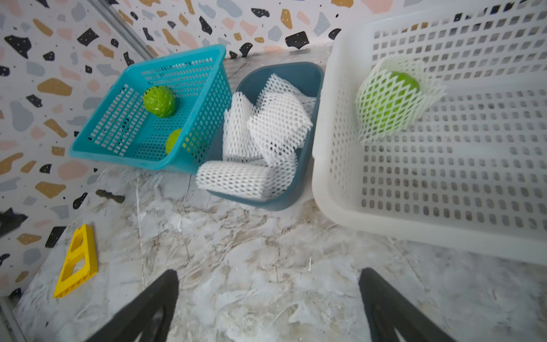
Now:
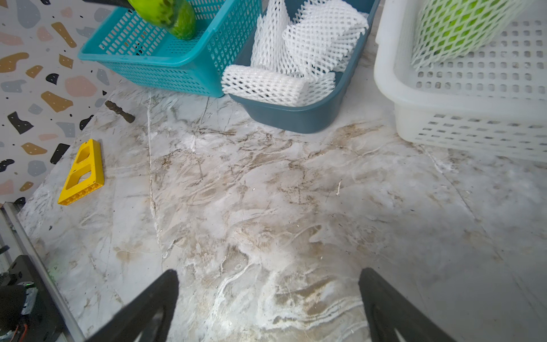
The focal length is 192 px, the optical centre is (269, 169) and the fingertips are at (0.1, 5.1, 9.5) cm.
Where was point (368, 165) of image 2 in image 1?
[333, 238]
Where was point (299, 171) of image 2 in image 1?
[275, 248]
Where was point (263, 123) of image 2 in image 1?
[239, 202]
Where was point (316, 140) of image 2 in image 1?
[287, 214]
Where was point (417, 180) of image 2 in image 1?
[374, 252]
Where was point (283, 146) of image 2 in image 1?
[259, 222]
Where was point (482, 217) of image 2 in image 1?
[430, 286]
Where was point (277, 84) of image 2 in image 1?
[244, 180]
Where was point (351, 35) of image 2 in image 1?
[300, 132]
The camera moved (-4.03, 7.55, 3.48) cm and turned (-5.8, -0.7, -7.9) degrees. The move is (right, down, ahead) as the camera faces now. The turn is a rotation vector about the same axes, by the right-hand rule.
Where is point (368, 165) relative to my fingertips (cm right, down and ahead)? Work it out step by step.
In image 1: (333, 238)
Lens distortion: small, but non-square pixels can throw off triangulation
Depth ≈ 22.7 cm
Right of the camera = (x - centre x) · depth / focal length = (368 - 269) · 22.7 / 192 = 11.7 cm
Down from the camera = (y - centre y) · depth / focal length = (165 - 169) · 22.7 / 192 = -0.5 cm
From the fingertips = (right, down, depth) - fingertips = (11.7, -0.5, 22.7) - (0.1, 5.1, 9.5) = (11.6, -5.6, 13.2) cm
Between the fingers? no
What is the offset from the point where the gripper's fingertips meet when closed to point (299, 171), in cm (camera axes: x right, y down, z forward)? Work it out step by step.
In image 1: (275, 248)
Lens distortion: small, but non-square pixels can throw off triangulation
Depth ≈ 25.2 cm
Right of the camera = (x - centre x) · depth / focal length = (299 - 269) · 25.2 / 192 = 3.9 cm
Down from the camera = (y - centre y) · depth / focal length = (171 - 169) · 25.2 / 192 = 0.3 cm
From the fingertips = (right, down, depth) - fingertips = (3.9, 0.3, 25.2) - (0.1, 5.1, 9.5) = (3.8, -4.8, 15.7) cm
Between the fingers? no
